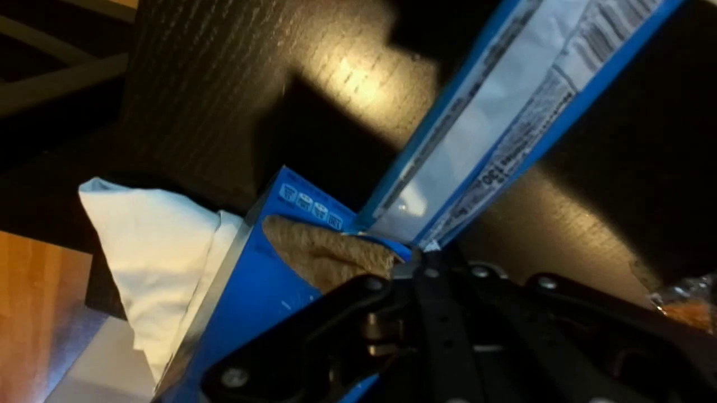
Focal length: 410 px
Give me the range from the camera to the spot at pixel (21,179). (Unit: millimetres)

688 millimetres

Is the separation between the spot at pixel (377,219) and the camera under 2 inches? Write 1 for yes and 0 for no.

0

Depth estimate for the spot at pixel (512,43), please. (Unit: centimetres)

11.2 centimetres

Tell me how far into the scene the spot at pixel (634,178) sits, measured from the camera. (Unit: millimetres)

254 millimetres

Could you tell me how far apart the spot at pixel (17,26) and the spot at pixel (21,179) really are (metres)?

0.360 metres

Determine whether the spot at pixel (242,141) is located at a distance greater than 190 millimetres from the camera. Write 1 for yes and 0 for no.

1

